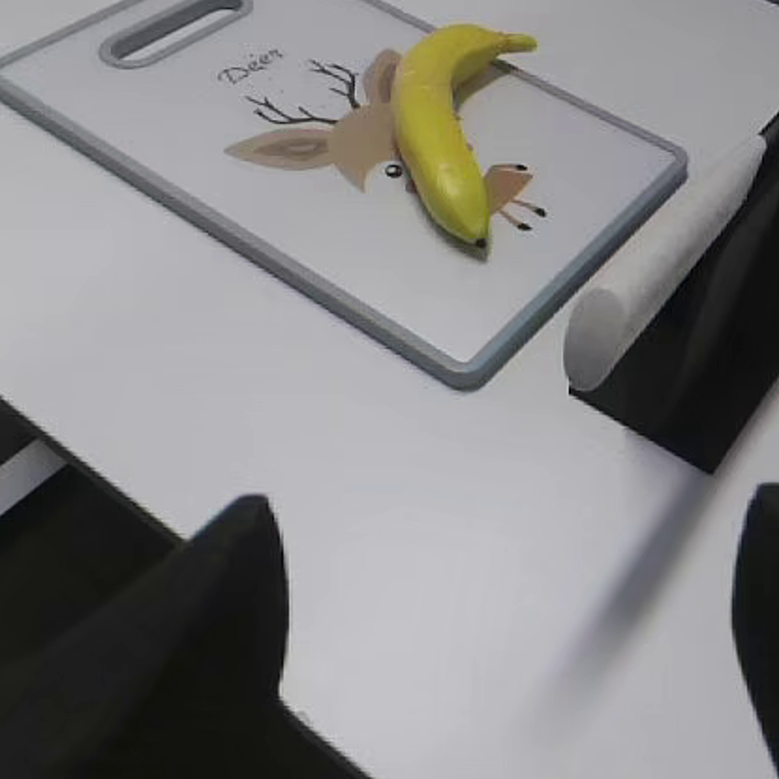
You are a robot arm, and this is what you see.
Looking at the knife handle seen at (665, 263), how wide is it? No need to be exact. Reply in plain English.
22 mm or so.

